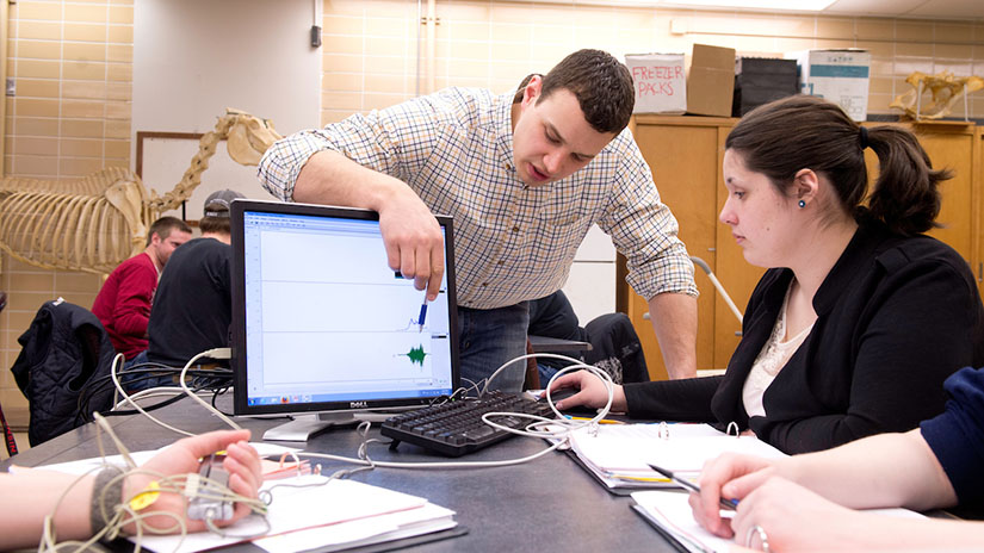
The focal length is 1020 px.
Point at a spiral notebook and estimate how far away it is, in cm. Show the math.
Location: (655, 447)
Opposite edges: (574, 457), (781, 452)
Size in pixels = sqrt((781 - 574)^2 + (457 - 452)^2) = 207 px
Real size: about 33.9 cm
Distance = focal length * real size / size in pixels = 1020 * 33.9 / 207 = 167.0 cm
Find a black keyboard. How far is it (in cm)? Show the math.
Location: (463, 423)
Opposite edges: (384, 435), (552, 411)
Size in pixels = sqrt((552 - 384)^2 + (435 - 411)^2) = 170 px
Real size: about 29.4 cm
Distance = focal length * real size / size in pixels = 1020 * 29.4 / 170 = 176.4 cm
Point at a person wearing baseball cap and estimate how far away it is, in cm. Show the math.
Location: (193, 294)
Opposite edges: (162, 383), (229, 190)
Size in pixels = sqrt((229 - 162)^2 + (383 - 190)^2) = 204 px
Real size: about 73.3 cm
Distance = focal length * real size / size in pixels = 1020 * 73.3 / 204 = 366.5 cm
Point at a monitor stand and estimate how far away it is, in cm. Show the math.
Location: (309, 426)
Opposite edges: (264, 436), (357, 414)
Size in pixels = sqrt((357 - 264)^2 + (436 - 414)^2) = 96 px
Real size: about 17.5 cm
Distance = focal length * real size / size in pixels = 1020 * 17.5 / 96 = 185.9 cm
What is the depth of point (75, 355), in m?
3.11
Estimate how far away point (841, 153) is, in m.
1.98
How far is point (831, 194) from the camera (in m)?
1.98
